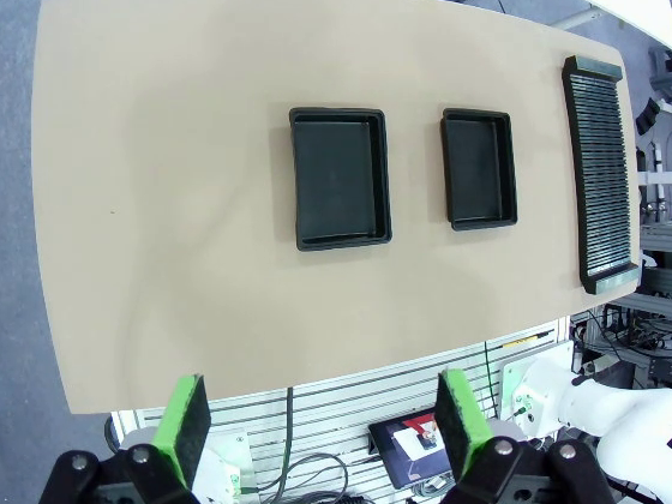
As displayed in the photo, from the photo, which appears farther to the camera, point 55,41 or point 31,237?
point 31,237

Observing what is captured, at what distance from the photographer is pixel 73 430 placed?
127.7cm

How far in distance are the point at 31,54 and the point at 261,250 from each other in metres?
1.271

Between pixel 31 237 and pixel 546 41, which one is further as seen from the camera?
pixel 31 237

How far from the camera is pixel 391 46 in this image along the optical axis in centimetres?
61.4

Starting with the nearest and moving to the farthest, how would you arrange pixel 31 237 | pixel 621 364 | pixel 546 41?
pixel 546 41 < pixel 31 237 < pixel 621 364

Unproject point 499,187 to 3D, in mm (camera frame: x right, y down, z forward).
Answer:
(284, -110, 704)

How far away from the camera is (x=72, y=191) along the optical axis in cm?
48.3

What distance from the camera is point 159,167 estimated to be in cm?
52.1

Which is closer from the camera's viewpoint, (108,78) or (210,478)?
(108,78)

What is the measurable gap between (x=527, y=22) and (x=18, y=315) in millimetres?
1677

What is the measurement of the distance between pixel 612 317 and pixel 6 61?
2857 millimetres

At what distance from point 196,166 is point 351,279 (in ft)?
0.887

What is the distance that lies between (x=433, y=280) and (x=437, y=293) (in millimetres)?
23

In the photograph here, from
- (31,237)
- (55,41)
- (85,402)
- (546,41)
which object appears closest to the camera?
(55,41)

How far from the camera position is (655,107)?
206.6cm

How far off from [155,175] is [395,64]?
0.390 m

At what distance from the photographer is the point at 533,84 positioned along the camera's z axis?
717mm

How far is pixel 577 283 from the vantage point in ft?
2.634

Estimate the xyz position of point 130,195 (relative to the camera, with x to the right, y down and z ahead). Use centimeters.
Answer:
(-26.6, -7.4, 51.1)

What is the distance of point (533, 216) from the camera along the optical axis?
740 mm

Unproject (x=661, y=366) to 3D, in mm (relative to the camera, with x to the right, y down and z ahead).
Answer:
(1444, 506, 1470)

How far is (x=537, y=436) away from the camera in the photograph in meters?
0.902
